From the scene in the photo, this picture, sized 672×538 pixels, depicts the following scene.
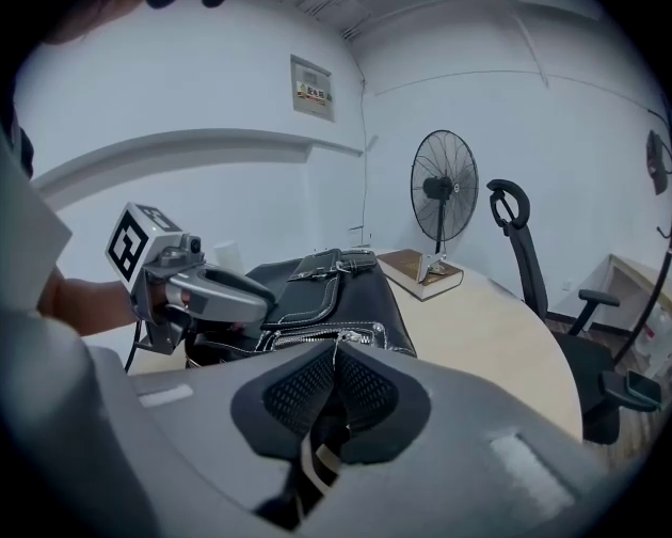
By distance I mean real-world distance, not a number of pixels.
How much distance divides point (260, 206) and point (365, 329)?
1.118 meters

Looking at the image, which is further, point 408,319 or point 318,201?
point 318,201

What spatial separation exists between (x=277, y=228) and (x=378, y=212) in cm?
99.4

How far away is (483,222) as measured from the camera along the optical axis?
0.983m

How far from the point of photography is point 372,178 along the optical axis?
146.7 cm

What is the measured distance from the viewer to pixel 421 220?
114.7 centimetres

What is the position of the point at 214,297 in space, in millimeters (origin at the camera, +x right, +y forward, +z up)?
(-106, 121, -26)

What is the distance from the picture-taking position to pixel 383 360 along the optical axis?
0.246 ft

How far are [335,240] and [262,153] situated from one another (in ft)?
3.115

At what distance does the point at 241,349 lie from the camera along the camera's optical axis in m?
0.138

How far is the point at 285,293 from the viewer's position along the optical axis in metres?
0.207

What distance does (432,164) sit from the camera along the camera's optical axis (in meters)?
0.907

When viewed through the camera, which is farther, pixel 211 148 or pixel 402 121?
pixel 402 121

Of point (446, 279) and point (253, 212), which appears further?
point (253, 212)

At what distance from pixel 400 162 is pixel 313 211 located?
0.944 meters

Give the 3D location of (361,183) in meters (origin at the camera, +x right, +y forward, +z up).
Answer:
(0.258, 1.519, 0.882)

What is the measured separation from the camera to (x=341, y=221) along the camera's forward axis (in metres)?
1.496
